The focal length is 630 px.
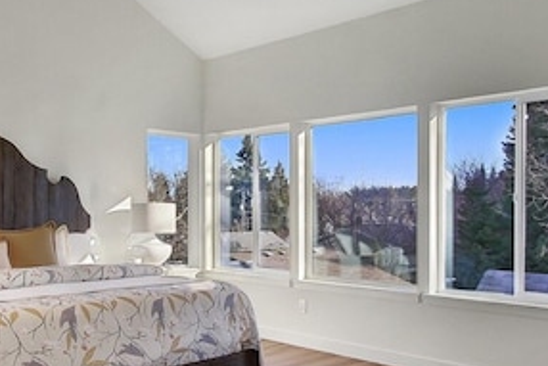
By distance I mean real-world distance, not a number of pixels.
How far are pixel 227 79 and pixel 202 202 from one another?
1228 millimetres

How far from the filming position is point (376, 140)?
5182 millimetres

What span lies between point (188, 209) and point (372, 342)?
2.29 meters

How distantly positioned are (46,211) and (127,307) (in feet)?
6.90

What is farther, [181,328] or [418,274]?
[418,274]

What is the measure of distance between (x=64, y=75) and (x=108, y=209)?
1.21 meters

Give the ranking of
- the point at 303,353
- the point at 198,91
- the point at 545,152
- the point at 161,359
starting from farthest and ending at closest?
the point at 198,91 > the point at 303,353 > the point at 545,152 > the point at 161,359

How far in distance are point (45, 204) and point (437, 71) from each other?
123 inches

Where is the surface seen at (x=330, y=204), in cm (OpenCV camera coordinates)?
(46, 19, 551)

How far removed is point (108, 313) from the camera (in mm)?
3035

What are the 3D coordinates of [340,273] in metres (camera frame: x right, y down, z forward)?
(0.53, 0.77, 5.38)

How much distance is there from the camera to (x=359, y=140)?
5300mm

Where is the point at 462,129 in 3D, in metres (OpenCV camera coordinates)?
(1.30, -0.37, 4.73)

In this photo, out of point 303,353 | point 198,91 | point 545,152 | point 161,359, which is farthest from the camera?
point 198,91

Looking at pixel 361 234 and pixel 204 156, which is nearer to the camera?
pixel 361 234

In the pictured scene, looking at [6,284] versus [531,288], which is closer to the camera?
[6,284]

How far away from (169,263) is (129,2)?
247 centimetres

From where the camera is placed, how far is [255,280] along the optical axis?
5.76m

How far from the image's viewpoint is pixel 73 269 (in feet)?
12.3

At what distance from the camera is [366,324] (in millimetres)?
4968

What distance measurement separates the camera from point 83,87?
530 centimetres

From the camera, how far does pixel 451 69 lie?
4.65 meters

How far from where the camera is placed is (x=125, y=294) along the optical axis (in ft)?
10.6
